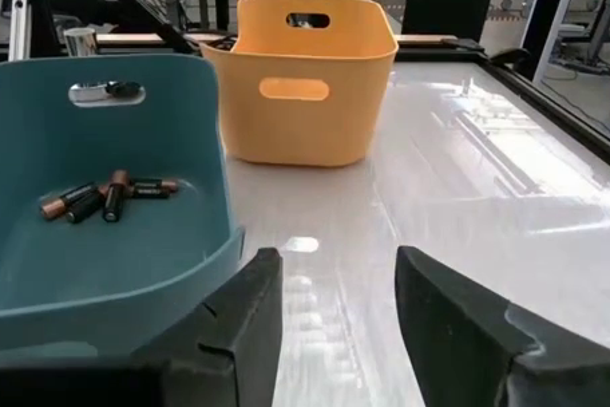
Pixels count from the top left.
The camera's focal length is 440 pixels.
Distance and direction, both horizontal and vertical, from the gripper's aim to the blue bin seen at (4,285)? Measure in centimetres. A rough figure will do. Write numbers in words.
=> Twenty-two centimetres to the left and eleven centimetres down
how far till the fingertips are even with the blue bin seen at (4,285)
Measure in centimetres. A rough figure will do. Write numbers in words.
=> Seventeen centimetres
